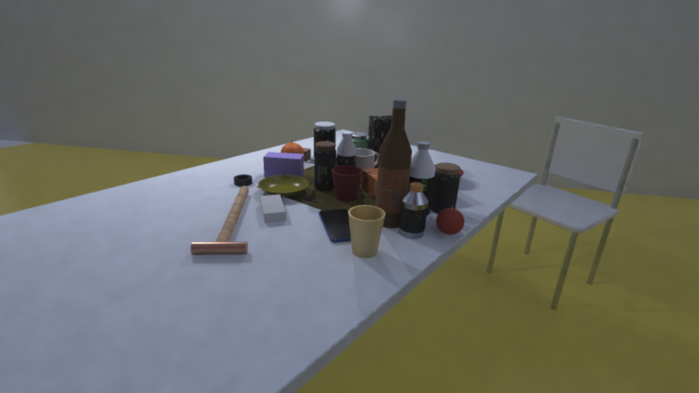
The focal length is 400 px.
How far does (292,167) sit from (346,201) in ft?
0.772

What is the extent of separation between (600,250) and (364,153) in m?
1.560

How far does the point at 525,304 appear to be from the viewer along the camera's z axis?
2.024 meters

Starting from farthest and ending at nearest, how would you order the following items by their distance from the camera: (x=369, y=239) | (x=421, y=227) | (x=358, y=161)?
1. (x=358, y=161)
2. (x=421, y=227)
3. (x=369, y=239)

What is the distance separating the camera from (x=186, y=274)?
76.4 centimetres

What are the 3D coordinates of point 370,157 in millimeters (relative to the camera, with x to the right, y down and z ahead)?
(68, -122, 1266)

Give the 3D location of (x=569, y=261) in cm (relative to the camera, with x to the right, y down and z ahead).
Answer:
(103.1, 30.6, 188.4)

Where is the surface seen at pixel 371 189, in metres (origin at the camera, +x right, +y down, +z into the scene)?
(0.063, -0.019, 1.145)

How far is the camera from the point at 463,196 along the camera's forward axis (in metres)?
1.175

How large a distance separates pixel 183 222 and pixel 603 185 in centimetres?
202.4

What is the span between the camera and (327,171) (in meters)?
1.146

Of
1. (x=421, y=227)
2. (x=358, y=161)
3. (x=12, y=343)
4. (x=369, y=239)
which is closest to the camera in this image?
(x=12, y=343)

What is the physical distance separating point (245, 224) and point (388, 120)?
0.613m

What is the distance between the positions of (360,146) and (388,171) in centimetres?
51.0

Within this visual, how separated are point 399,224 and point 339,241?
0.497 feet

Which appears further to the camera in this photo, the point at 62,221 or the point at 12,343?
the point at 62,221

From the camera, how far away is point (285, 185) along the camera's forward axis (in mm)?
1194

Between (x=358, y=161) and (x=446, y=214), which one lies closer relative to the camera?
(x=446, y=214)

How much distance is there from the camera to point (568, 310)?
1.991 meters

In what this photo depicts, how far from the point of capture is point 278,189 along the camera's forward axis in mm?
1161

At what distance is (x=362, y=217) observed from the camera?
870mm

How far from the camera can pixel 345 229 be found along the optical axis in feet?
3.083
